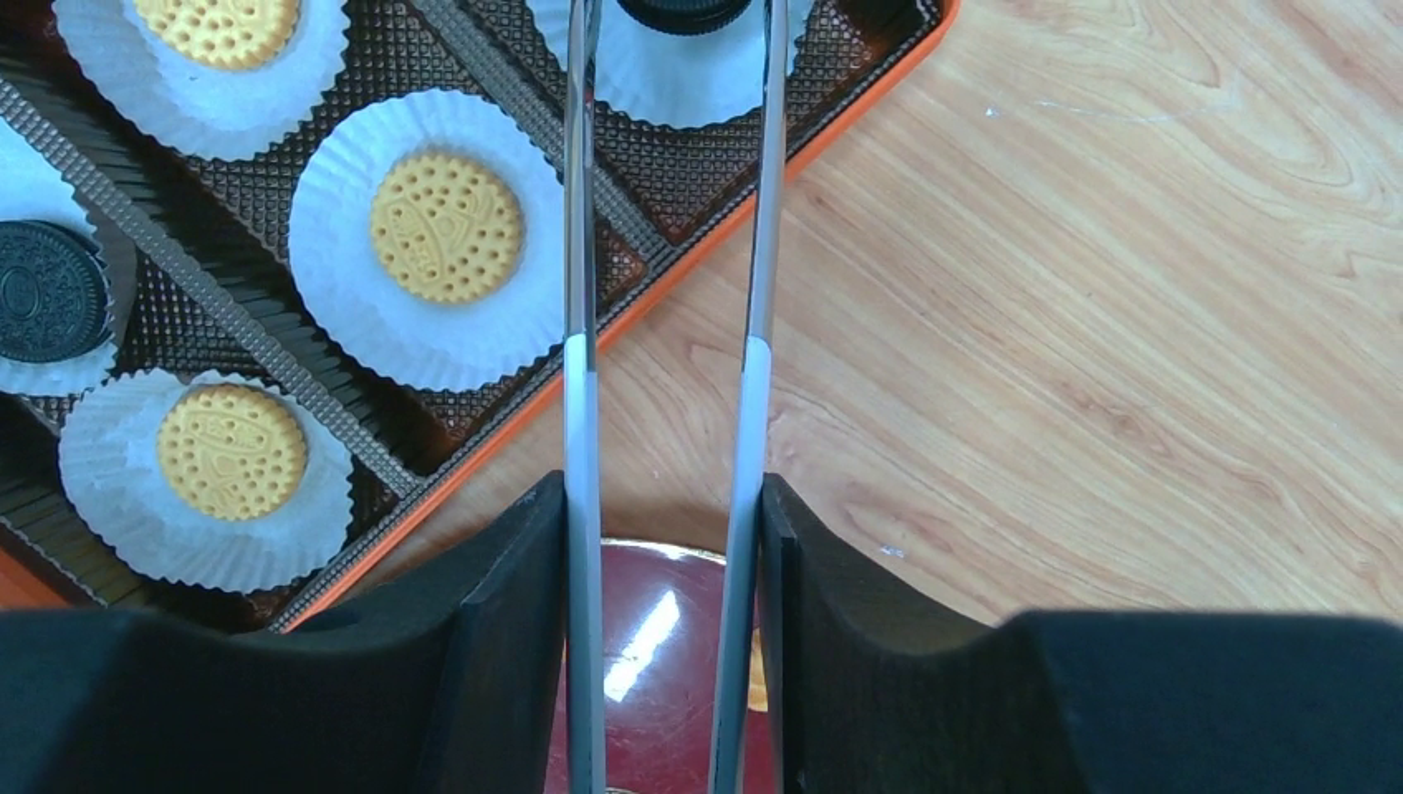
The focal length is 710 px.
[request] camera frame: the location of the black cookie seen at <50, 268> relative to the golden round cookie seen at <230, 445>, as left/right, up/down, forward/back distances?
[a] 4.9cm left / 5.8cm up / 1.4cm back
[b] 4.9cm right / 5.8cm down / 1.4cm back
[c] 4.9cm right / 5.8cm up / 1.4cm back
[d] 4.9cm left / 5.8cm down / 1.4cm back
[reply] [a]
[request] Is the golden round cookie seen at <230, 445> narrow enough to grasp if the fingers open to 8cm?
[a] Yes
[b] No
[reply] [a]
